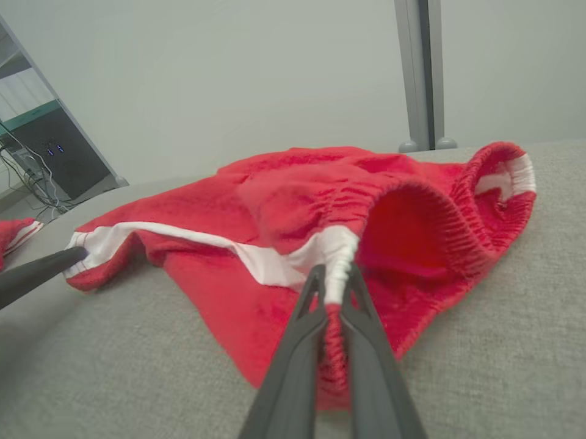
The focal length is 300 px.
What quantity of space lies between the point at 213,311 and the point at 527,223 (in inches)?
7.35

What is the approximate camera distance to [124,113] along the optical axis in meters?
0.90

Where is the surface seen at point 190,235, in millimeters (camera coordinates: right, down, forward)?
(-67, 11, 207)

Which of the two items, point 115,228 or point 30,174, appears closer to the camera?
point 115,228

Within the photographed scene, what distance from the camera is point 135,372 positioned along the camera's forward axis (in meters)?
0.17

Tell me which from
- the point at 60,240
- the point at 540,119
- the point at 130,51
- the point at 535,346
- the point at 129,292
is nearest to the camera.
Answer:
the point at 535,346

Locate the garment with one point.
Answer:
(304,195)

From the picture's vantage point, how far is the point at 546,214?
6.36 inches

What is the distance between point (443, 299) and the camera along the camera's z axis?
12.8 centimetres

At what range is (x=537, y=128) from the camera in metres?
0.48

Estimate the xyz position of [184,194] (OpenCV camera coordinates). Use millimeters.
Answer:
(-77, -17, 227)

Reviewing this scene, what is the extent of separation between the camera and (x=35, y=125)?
1.88 meters

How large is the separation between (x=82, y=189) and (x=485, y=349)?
2.41 meters

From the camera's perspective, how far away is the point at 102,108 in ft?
3.04

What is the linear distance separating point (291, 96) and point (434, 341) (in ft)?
2.03

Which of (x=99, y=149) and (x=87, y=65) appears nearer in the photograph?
(x=87, y=65)

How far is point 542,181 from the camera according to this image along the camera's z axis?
0.19 m

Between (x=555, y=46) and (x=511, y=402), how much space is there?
1.800 feet
